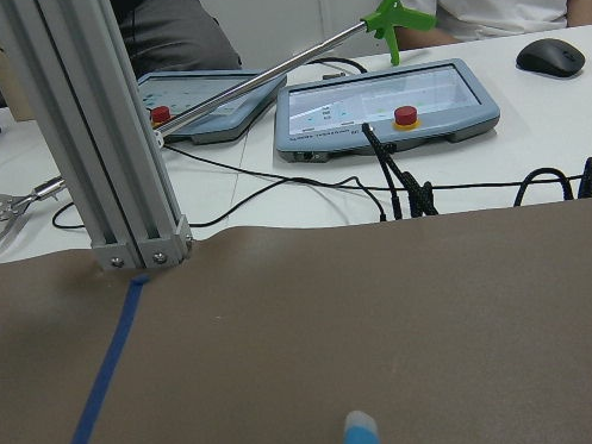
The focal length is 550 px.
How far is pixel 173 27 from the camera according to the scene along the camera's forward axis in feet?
3.87

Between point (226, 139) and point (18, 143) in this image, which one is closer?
point (226, 139)

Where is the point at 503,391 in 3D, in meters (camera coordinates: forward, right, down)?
(0.286, 0.110, 0.089)

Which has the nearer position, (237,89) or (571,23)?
(237,89)

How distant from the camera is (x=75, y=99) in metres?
0.35

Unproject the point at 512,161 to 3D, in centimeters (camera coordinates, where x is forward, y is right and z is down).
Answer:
(66.7, 26.6, -7.5)

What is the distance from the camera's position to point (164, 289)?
0.40 metres

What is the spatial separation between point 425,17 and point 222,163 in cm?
47.2

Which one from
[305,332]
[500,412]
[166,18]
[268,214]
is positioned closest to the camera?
[500,412]

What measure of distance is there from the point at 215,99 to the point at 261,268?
1.573 ft

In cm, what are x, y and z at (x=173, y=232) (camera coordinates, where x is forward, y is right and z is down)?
(40.4, -8.9, 0.8)

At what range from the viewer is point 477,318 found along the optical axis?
330 mm

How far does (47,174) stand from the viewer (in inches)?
33.26

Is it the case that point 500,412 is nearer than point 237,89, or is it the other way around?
point 500,412

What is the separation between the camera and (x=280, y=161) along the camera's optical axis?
29.98 inches

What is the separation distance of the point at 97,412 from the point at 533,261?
0.29m

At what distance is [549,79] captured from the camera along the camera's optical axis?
84.6 cm

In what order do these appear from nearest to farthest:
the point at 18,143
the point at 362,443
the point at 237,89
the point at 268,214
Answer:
the point at 362,443
the point at 268,214
the point at 237,89
the point at 18,143

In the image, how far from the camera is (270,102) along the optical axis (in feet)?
3.04

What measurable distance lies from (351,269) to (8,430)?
0.23m

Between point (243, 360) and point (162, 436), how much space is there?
62 mm

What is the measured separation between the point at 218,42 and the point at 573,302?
1010 millimetres

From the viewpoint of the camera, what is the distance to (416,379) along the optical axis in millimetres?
301
